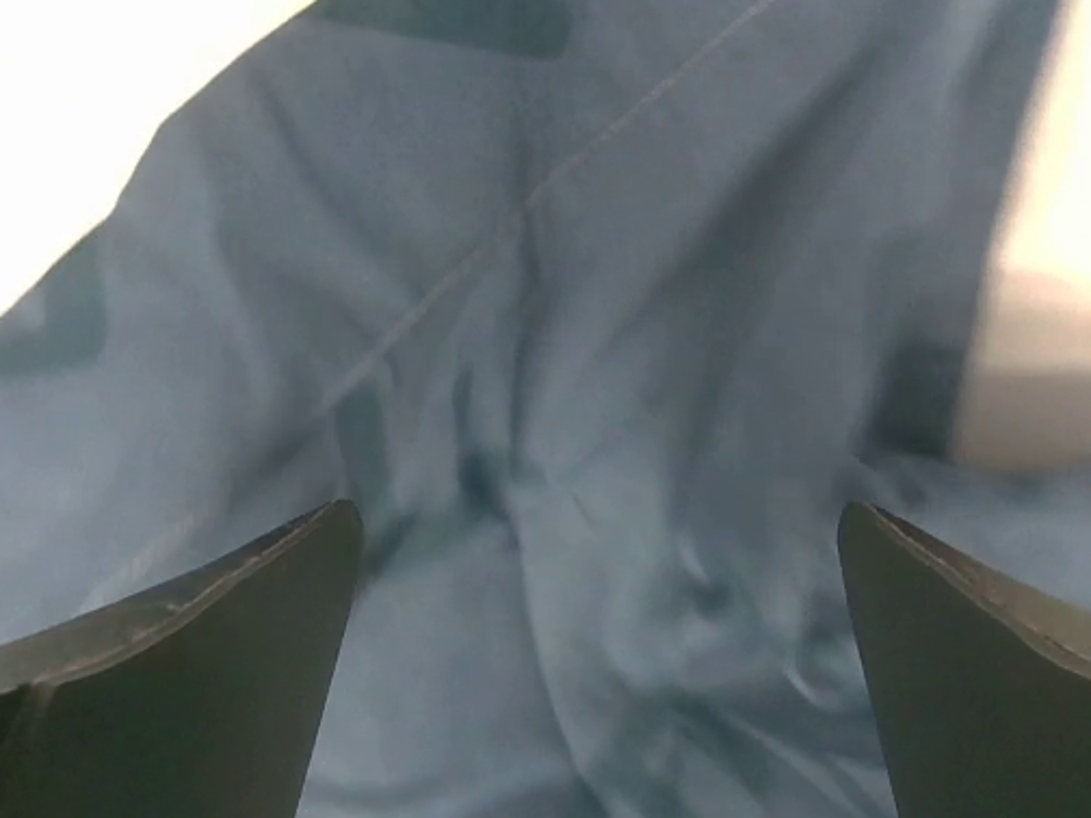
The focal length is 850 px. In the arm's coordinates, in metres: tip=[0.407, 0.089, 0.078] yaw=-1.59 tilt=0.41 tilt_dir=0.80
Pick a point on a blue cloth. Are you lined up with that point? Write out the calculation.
Blue cloth: at (568, 249)
Where the gripper would land: (659, 390)
Gap right in the picture ≈ -0.023 m
Gap up in the picture ≈ 0.028 m
Picture right, in the arm's axes = (cos(yaw), sin(yaw)) = (cos(-1.59), sin(-1.59)) = (-0.019, -1.000)
Picture up, in the arm's axes = (-sin(yaw), cos(yaw)) = (1.000, -0.019)
Move = gap right × picture right + gap up × picture up = -0.023 × (-0.019, -1.000) + 0.028 × (1.000, -0.019) = (0.028, 0.022) m
New position = tip + move = (0.407, 0.089) + (0.028, 0.022) = (0.435, 0.111) m
Distance to move = √(0.028² + 0.022²) = 0.036 m
Lined up (within 0.02 m)? 0.036 ≥ 0.02, so no
